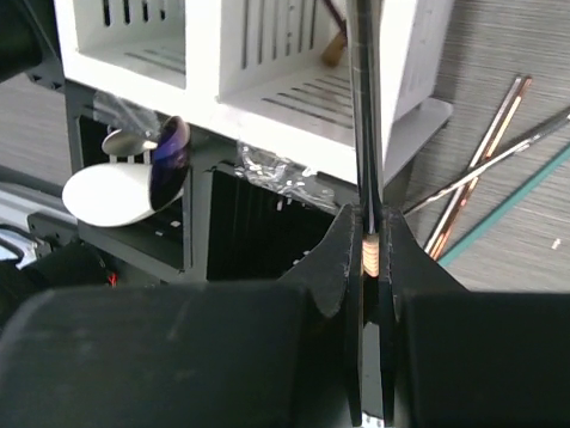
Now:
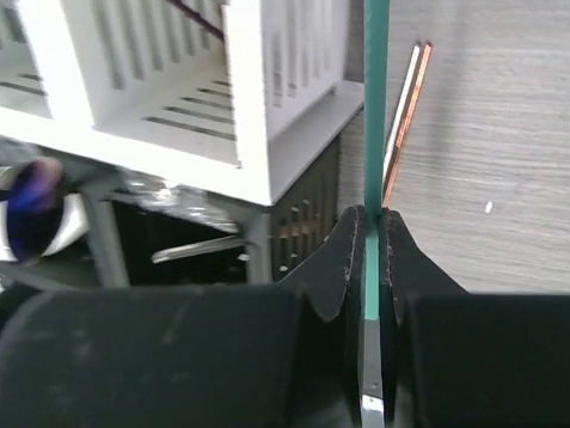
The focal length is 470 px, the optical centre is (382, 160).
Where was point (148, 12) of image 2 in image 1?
[279, 5]
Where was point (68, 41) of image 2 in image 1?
[221, 16]
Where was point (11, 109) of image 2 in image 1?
[143, 73]
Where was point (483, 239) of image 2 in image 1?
[542, 276]
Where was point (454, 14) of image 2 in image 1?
[557, 52]
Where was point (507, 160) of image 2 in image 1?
out of view
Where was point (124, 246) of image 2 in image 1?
[212, 221]
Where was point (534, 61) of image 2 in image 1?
out of view
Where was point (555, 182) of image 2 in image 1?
out of view
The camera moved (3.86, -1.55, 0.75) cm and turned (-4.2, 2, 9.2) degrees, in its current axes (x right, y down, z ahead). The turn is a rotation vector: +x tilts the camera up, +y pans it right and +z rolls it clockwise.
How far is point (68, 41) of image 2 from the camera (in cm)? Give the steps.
In image 1: (221, 16)
Lens distortion: small
Without the rotation = (221, 16) rotated by (4.2, -2, -9.2) degrees = (174, 6)
Disparity in x = 174 - 68 = 106 px
Pixels from centre = 174 - 382 = -208 px
Depth = (focal length * move right - pixels from centre * move ahead) / disparity = (470 * 3.86 - (-208) * 0.75) / 106 = (1814.2 - (-156)) / 106 = 1970.2 / 106 = 18.6 cm
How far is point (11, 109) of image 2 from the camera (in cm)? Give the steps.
In image 1: (143, 73)
Lens distortion: too large to triangulate
Estimated depth: about 21.1 cm
